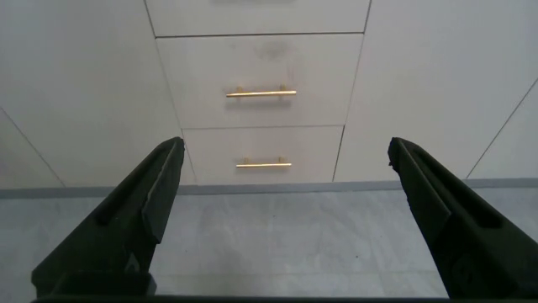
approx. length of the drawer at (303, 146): 0.358 metres.
